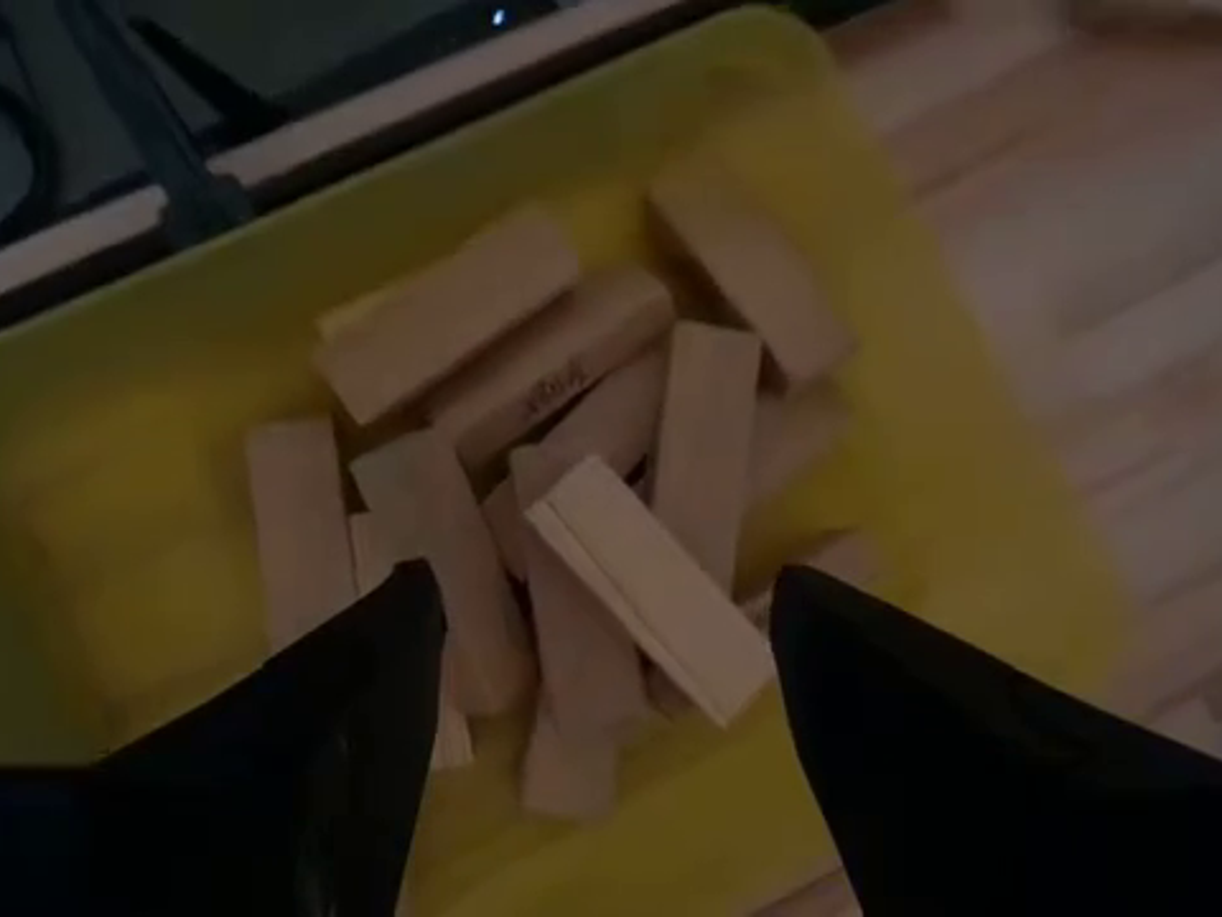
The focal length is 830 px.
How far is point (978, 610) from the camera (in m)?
0.258
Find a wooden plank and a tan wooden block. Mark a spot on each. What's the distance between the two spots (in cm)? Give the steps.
Wooden plank: at (296, 492), depth ≈ 22.7 cm
Tan wooden block: at (411, 472), depth ≈ 21.6 cm
Gap across the image ≈ 3.4 cm
Depth gap = 22.7 − 21.6 = 1.1 cm
Total distance = √(gap across the image² + depth gap²) = √(3.4² + 1.1²) = 3.6 cm
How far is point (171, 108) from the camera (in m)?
0.219
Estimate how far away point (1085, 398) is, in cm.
27.3
